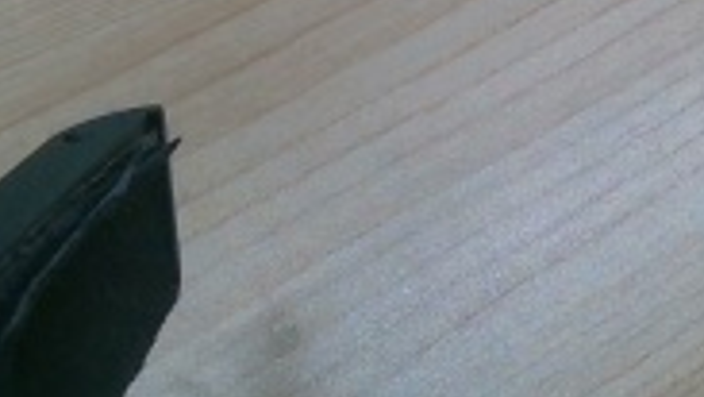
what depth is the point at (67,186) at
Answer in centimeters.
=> 8
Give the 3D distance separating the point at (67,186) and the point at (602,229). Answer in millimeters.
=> 97
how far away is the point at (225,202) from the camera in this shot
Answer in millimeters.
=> 152
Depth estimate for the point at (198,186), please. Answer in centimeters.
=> 15
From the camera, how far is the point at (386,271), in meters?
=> 0.15
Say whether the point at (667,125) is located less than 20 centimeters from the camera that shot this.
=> Yes.
